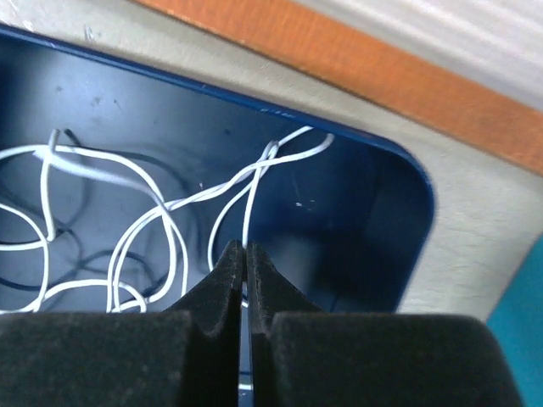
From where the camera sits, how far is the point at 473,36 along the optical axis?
6.10 inches

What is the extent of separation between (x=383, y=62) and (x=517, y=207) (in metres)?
0.099

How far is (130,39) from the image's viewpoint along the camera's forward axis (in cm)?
14.7

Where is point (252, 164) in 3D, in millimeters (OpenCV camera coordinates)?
(-9, -17, 160)

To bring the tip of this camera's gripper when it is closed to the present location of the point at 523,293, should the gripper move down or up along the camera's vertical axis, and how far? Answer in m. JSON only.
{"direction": "down", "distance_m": 0.024}

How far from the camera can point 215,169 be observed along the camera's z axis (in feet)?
0.523

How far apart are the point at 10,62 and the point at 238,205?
111 mm

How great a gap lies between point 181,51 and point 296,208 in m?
0.082

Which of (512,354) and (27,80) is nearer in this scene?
(27,80)

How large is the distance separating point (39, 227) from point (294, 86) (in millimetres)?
129

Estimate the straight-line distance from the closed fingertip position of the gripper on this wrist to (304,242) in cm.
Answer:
3.3

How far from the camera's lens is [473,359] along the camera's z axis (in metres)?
0.032

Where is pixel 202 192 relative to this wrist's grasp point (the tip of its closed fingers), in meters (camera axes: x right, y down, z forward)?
(-0.019, -0.023, 0.011)

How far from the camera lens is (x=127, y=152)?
0.155m

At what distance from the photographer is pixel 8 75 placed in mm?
144

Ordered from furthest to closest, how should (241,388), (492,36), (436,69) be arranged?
(492,36)
(436,69)
(241,388)

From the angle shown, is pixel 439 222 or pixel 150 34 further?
pixel 439 222

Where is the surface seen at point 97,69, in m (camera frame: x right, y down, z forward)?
(-0.072, -0.055, 0.147)

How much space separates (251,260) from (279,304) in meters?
0.035

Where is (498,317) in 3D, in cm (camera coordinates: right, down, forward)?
(10.9, 5.5, 18.2)

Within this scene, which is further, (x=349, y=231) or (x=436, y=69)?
(x=349, y=231)

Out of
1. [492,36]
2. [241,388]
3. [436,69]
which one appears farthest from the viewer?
[492,36]

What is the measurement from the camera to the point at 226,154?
0.158m

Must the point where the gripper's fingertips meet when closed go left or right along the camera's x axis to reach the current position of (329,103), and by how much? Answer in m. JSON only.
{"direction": "right", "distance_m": 0.035}

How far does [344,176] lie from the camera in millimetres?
163

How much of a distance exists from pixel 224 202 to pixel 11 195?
95mm

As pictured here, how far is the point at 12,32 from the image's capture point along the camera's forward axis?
92mm
